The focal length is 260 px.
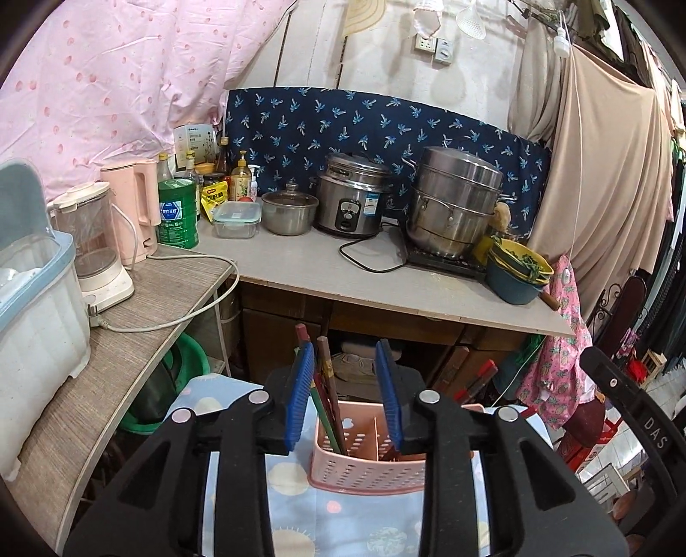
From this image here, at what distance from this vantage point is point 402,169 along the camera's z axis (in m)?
0.99

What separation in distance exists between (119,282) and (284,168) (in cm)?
85.9

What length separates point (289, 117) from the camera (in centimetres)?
92.7

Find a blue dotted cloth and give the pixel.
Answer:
(343, 527)

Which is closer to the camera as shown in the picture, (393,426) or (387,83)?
(393,426)

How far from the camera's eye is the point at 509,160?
0.89 m

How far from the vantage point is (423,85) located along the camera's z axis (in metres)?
0.89

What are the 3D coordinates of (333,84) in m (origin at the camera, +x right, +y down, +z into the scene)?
(-0.046, -0.840, 0.922)

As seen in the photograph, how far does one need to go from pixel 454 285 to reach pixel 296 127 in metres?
0.85

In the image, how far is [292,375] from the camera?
0.09 meters

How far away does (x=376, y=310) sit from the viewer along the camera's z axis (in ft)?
2.37

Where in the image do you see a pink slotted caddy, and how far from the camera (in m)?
(365, 467), 0.202 m

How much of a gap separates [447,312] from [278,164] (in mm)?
915

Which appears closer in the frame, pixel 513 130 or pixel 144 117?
pixel 144 117

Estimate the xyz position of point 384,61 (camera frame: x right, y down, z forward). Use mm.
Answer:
(177, -939, 849)

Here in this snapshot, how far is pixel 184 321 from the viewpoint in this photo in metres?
0.39

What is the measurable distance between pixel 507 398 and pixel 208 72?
174.0cm

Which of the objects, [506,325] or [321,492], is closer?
[321,492]

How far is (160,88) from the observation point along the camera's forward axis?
50.8 centimetres
